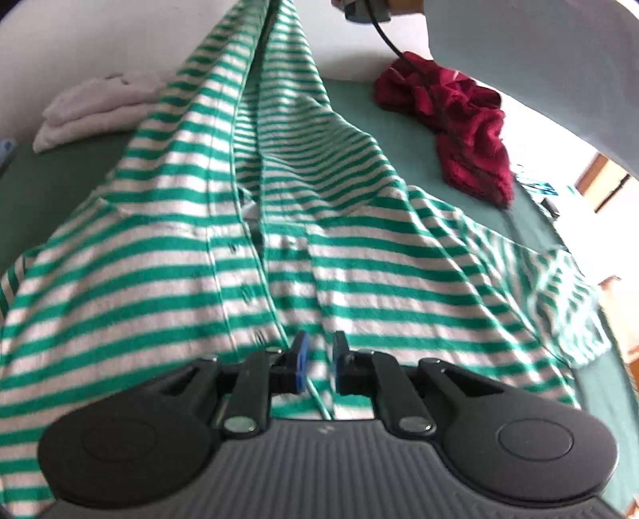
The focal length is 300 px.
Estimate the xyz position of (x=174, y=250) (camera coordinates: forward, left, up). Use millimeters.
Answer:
(195, 111, 12)

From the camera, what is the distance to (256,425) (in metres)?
0.059

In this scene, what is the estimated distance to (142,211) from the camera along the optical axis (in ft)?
0.672

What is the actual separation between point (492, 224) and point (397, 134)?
0.188m

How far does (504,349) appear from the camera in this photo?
19.9 centimetres

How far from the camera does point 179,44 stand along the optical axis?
0.362m

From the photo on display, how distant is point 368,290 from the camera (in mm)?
215

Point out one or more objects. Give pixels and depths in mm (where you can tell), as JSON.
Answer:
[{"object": "green tabletop", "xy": [60, 171]}, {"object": "red garment", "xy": [467, 136], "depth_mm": 364}, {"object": "striped shirt", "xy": [304, 224], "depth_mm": 237}]

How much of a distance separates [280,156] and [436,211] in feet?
0.542

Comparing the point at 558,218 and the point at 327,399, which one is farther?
the point at 558,218

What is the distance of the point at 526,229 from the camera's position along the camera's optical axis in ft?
1.062

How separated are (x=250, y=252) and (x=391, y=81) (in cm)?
42.2

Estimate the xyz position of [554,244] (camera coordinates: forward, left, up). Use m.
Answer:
(0.321, -0.309, 0.030)

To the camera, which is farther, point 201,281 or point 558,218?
point 558,218

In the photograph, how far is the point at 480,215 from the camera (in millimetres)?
314

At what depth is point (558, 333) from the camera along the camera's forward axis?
21.2 centimetres

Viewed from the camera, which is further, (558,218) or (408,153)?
(558,218)

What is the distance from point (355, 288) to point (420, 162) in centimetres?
23.1
